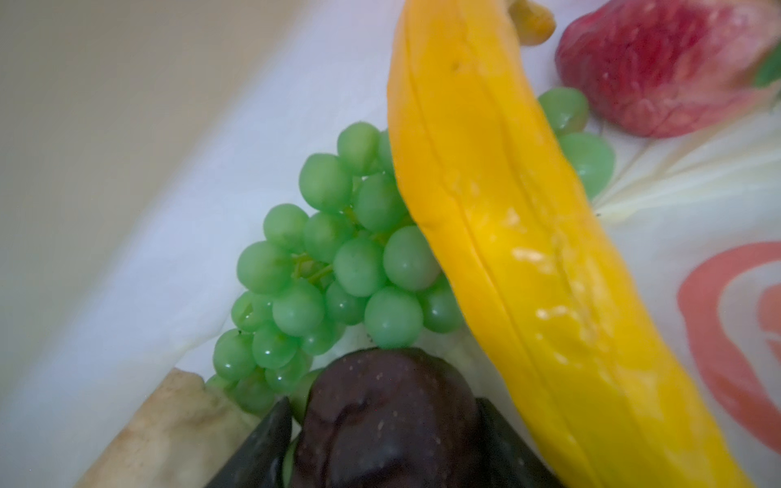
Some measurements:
- how much left or right till im lined up with the strawberry
I need it in cm. No need to be exact. Tell me briefly.
- Something like 9 cm right.
- Tell me the distance from the viewpoint to the strawberry. I need it in cm. No need to be exact. Tell me briefly.
- Maybe 8 cm.
